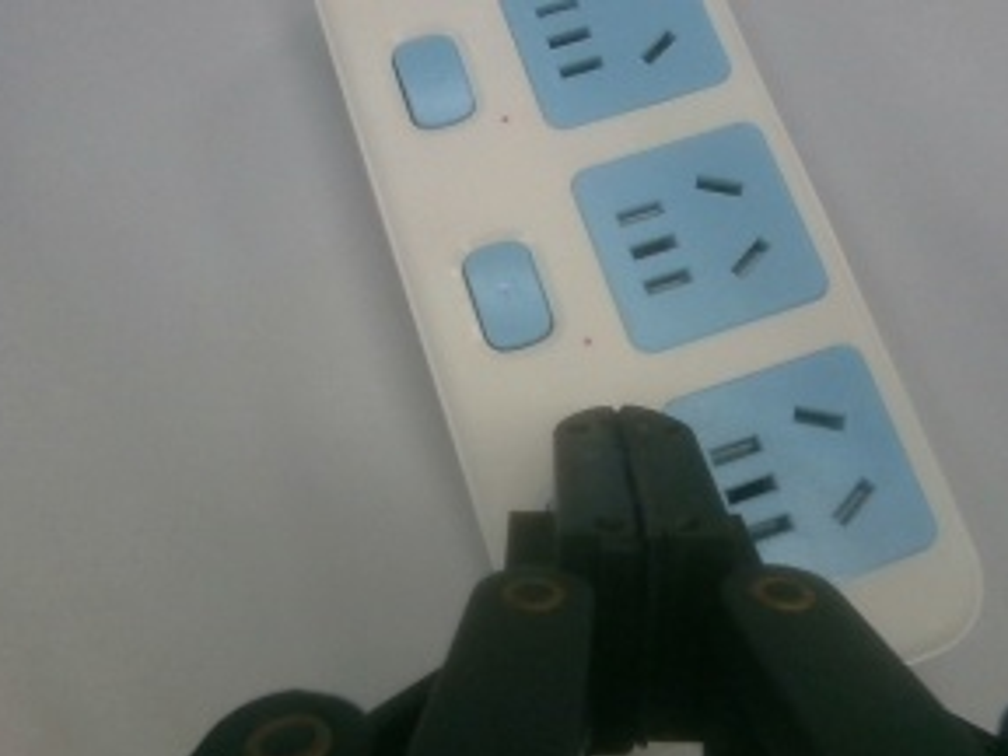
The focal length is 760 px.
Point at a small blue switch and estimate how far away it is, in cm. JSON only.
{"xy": [428, 61], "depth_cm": 13.2}
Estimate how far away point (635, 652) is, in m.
0.079
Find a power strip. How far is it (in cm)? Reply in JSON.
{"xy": [628, 278], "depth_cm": 12.4}
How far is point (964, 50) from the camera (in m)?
0.169
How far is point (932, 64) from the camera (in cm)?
16.8
